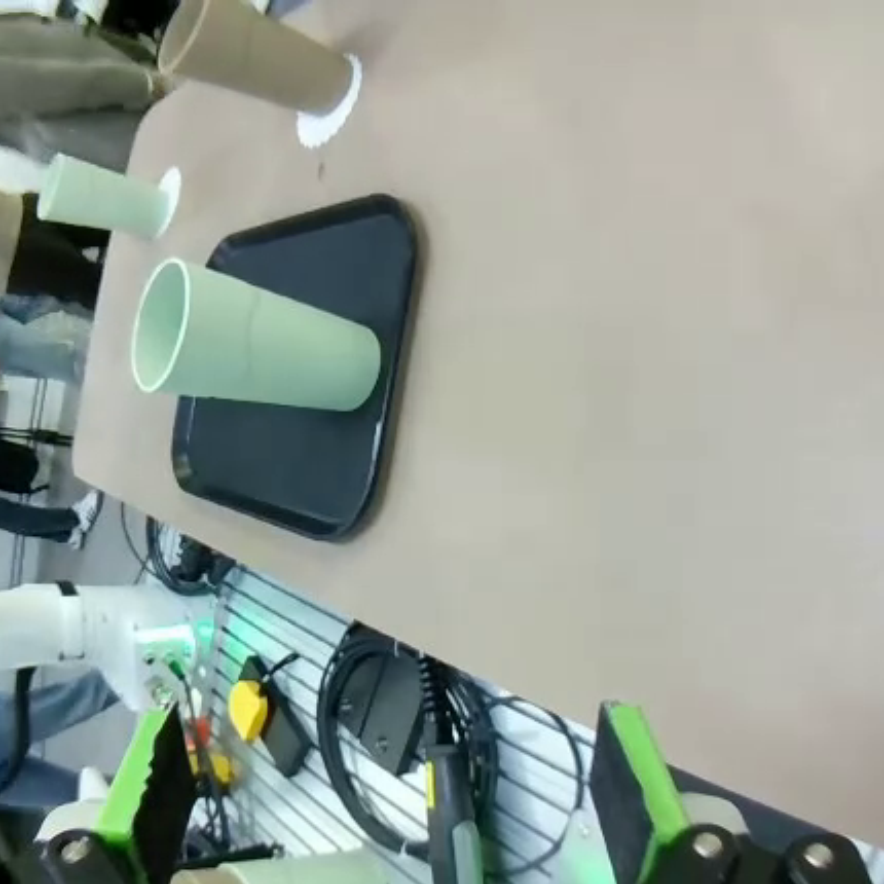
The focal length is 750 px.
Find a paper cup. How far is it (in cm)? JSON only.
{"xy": [212, 338], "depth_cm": 43.2}
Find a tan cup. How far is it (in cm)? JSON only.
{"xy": [221, 42], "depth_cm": 50.4}
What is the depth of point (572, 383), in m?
0.402
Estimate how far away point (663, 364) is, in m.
0.357
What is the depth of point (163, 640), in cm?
97.0
